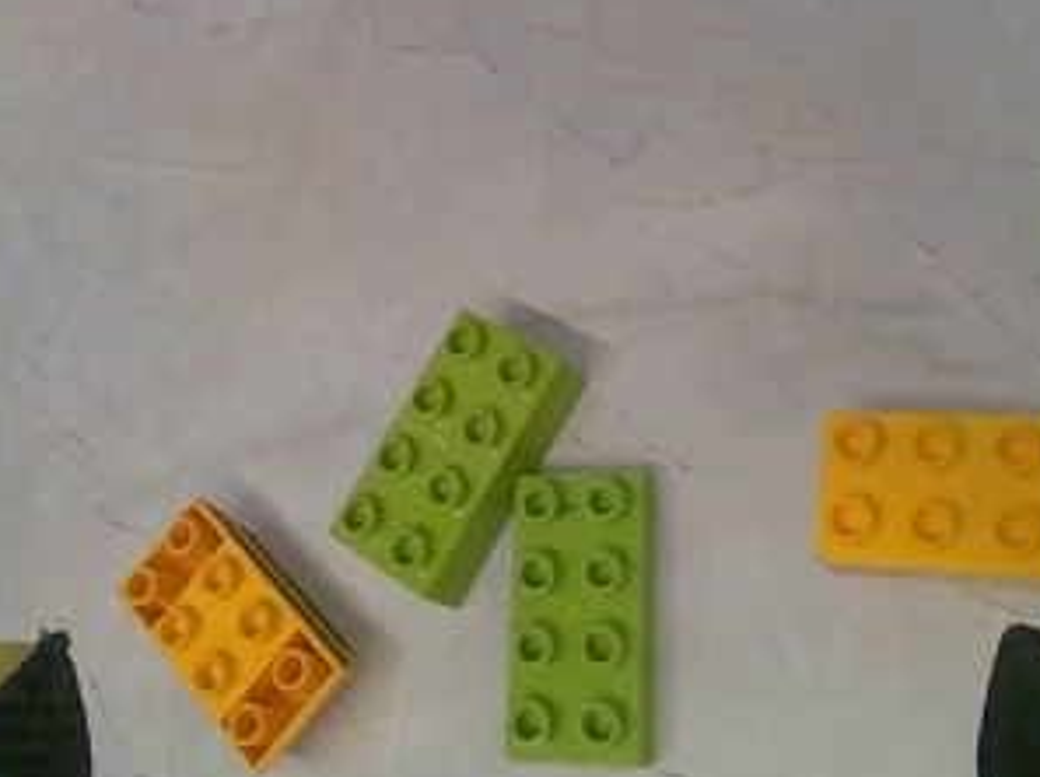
> To slide the orange-yellow brick at (940, 491) horizontally in the image until it touches the orange brick at (236, 635), which way does the orange-yellow brick at (940, 491) move, left or right?
left
> If the image were rotated 180 degrees in its own plane, which side of the orange-yellow brick at (940, 491) would the orange brick at (236, 635) be on, right or left?
right
> Trimming the image upward from its lower edge, which of the orange brick at (236, 635) or the orange-yellow brick at (940, 491) is the last to be trimmed off?
the orange-yellow brick
> When a scanner sweeps this picture from top to bottom, does it reach the orange-yellow brick at (940, 491) later than the orange brick at (236, 635)?
no
